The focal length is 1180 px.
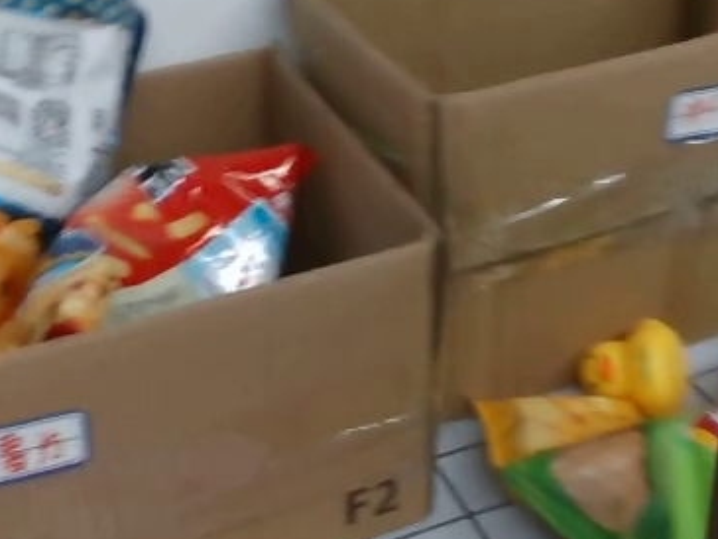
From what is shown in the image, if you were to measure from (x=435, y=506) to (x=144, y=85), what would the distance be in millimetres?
253

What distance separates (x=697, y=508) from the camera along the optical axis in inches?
17.41

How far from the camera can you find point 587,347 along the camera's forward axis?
0.603 m

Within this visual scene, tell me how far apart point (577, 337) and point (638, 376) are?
36mm

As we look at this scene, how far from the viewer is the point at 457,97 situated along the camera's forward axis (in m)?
0.490

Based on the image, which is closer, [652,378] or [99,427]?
[99,427]

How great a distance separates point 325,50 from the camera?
584 mm

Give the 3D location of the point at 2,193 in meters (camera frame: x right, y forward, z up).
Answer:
(-0.153, 0.507, 0.033)

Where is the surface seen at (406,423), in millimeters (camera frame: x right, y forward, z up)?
(20, 502, -65)

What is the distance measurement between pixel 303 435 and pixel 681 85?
22.5cm

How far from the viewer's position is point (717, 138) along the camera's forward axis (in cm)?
55.0

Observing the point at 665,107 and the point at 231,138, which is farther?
the point at 231,138

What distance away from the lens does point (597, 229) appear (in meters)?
0.554

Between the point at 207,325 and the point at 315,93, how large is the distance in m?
0.210

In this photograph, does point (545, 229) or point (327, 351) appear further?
point (545, 229)

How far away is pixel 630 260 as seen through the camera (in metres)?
0.581

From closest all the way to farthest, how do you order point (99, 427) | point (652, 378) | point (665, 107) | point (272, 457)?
point (99, 427) < point (272, 457) < point (665, 107) < point (652, 378)

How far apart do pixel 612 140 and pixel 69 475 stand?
0.269 m

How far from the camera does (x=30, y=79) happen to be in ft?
1.691

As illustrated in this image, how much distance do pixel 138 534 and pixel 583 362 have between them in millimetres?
244

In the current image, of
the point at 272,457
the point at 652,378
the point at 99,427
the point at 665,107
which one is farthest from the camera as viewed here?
the point at 652,378

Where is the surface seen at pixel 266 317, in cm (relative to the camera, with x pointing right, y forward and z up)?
(-3.4, 44.0, -1.8)

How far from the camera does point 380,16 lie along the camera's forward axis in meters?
0.647
